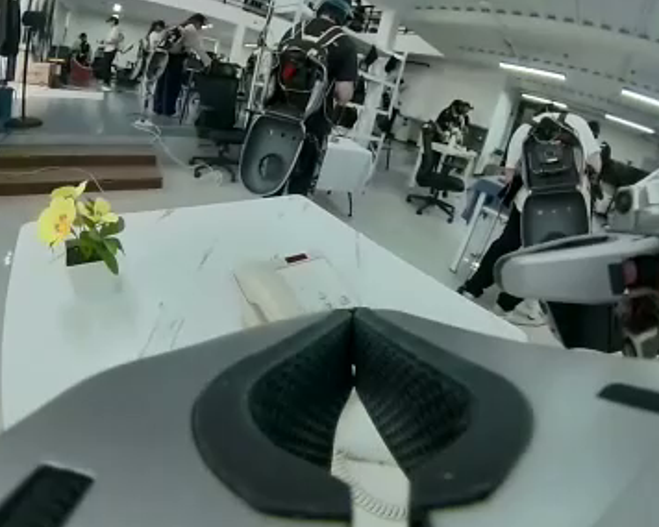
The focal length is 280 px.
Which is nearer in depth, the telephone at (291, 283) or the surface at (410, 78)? The telephone at (291, 283)
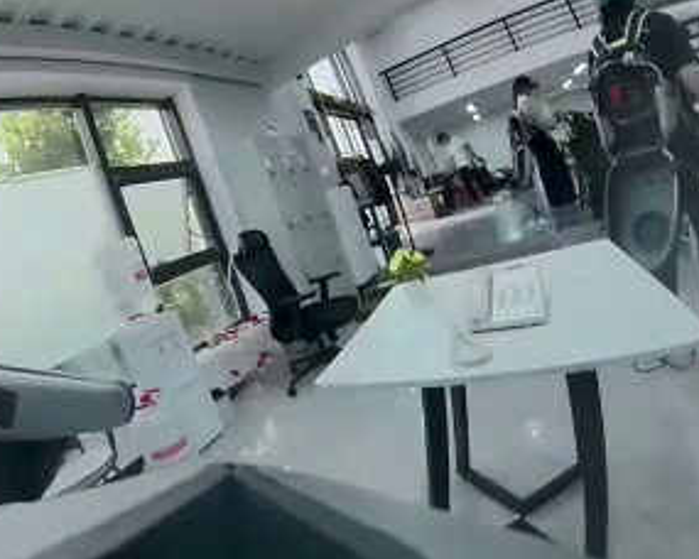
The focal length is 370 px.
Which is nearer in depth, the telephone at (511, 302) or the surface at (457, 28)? The telephone at (511, 302)
